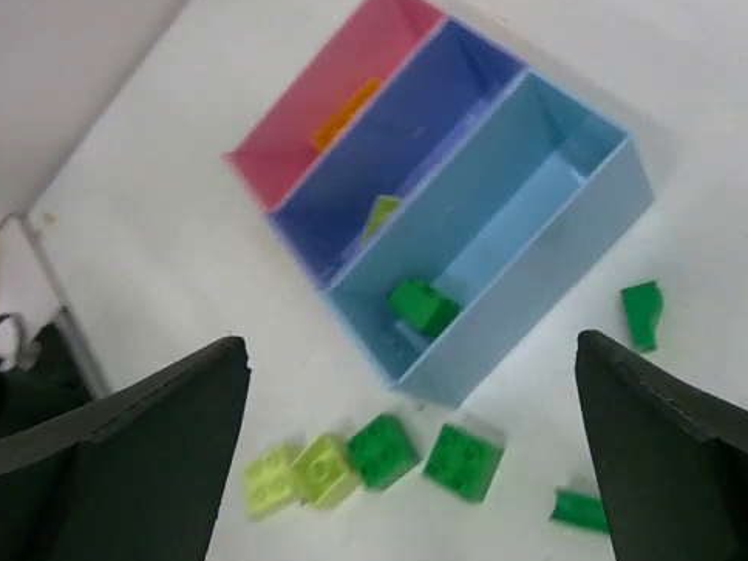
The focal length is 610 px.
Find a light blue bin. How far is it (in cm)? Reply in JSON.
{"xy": [538, 192], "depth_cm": 37.4}
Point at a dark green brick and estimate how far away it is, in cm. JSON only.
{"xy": [384, 455], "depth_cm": 34.4}
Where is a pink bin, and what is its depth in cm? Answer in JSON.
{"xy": [393, 19], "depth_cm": 42.7}
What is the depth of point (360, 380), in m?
0.393
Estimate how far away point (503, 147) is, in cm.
34.7
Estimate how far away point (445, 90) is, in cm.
39.7
